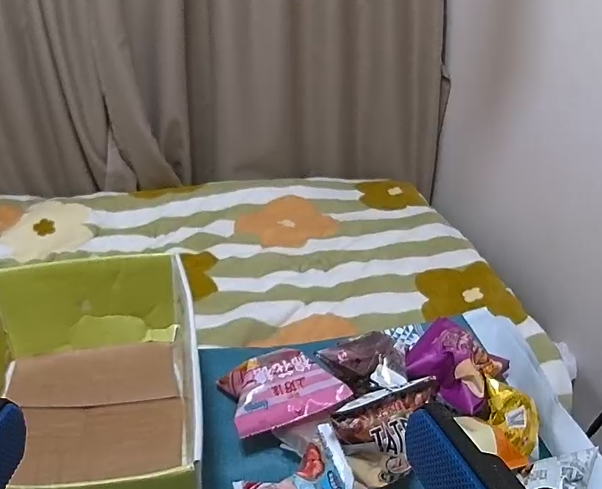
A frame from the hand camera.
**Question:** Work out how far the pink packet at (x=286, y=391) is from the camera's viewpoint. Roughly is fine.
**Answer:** The camera is separated from the pink packet at (x=286, y=391) by 16in.

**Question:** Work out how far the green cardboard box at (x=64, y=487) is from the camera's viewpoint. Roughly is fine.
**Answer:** The camera is separated from the green cardboard box at (x=64, y=487) by 10in.

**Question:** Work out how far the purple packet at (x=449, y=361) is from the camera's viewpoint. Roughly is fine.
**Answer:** The camera is separated from the purple packet at (x=449, y=361) by 18in.

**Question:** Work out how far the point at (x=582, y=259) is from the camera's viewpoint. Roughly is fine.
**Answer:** The camera is separated from the point at (x=582, y=259) by 34in.

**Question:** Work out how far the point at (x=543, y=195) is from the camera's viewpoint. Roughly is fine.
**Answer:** The camera is separated from the point at (x=543, y=195) by 39in.

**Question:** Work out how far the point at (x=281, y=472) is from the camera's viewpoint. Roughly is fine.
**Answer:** The camera is separated from the point at (x=281, y=472) by 15in.

